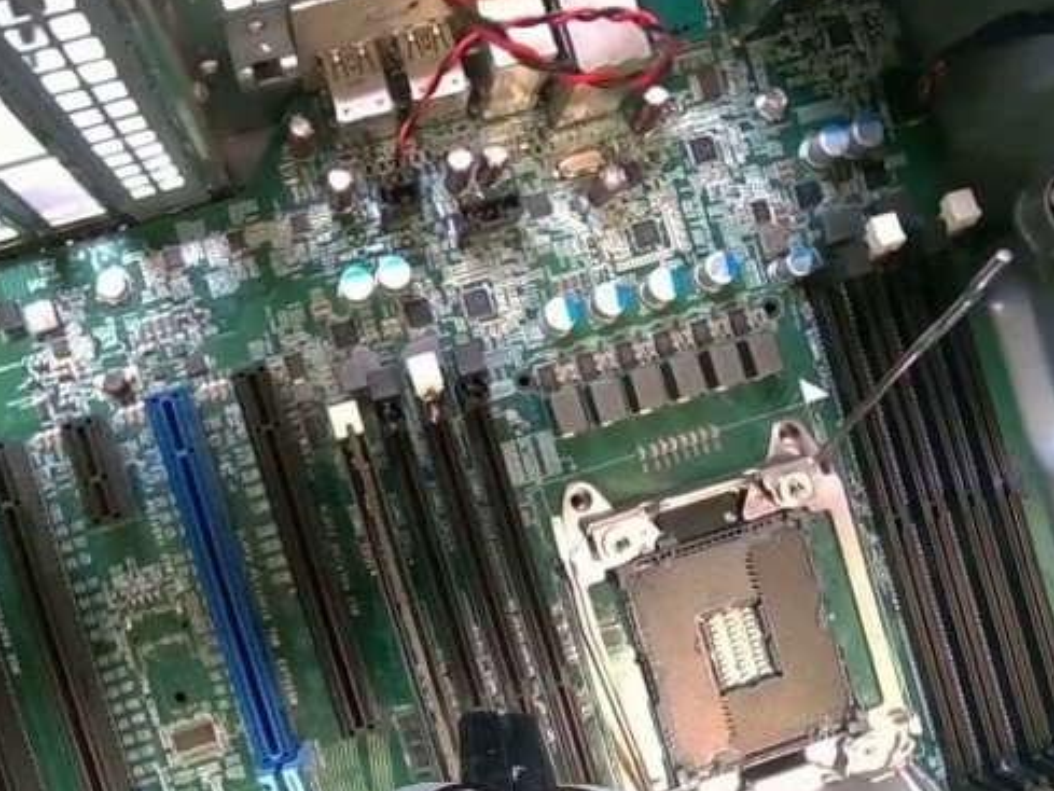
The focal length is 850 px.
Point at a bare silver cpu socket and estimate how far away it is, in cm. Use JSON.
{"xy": [727, 641], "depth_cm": 21.3}
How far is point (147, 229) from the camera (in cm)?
20.3
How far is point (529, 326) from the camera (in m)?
0.210
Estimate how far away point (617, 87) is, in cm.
20.0
